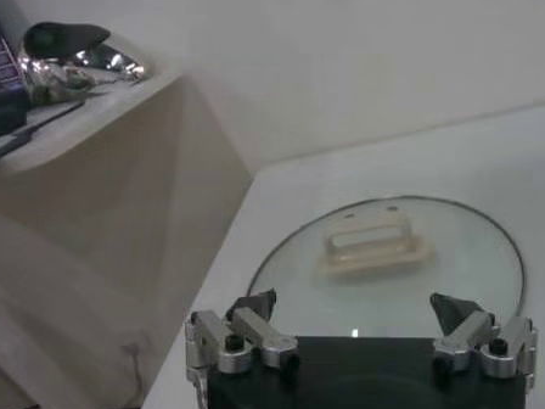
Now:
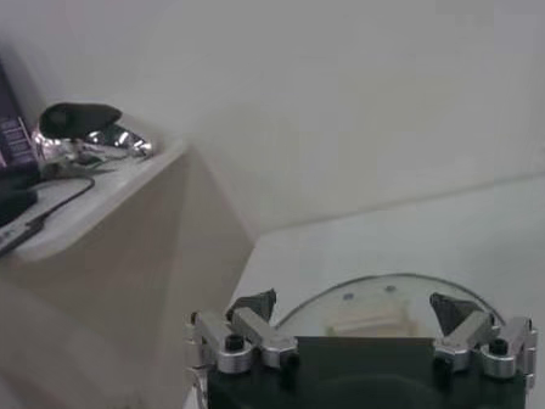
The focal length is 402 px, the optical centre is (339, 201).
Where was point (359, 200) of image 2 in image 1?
[361, 130]
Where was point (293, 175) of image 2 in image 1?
[293, 104]
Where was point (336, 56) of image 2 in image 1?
out of view
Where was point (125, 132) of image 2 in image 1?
[117, 54]
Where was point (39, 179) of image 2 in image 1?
[29, 106]
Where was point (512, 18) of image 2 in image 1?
out of view
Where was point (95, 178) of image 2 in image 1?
[85, 100]
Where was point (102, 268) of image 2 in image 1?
[101, 204]
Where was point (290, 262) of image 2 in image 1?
[290, 190]
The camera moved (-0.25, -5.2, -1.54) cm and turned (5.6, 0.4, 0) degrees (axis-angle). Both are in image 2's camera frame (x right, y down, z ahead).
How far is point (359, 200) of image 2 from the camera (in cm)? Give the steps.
Same point in image 1: (361, 130)
Lens distortion: small
Without the rotation = (361, 130) rotated by (-5.6, -0.4, 0) degrees = (358, 170)
Parallax in y = 170 - 200 = -30 px
Pixels from centre = 170 - 201 = -31 px
Depth = (focal length · move down - pixels from centre · move ahead) / parallax = (402 · (-5.2) - (-31) · (-1.54)) / (-30) = (-2090.4 - 47.74) / (-30) = -2138.14 / (-30) = 71.3 cm
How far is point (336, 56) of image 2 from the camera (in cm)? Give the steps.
Same point in image 1: out of view, so can't triangulate
Depth ≈ 62.1 cm
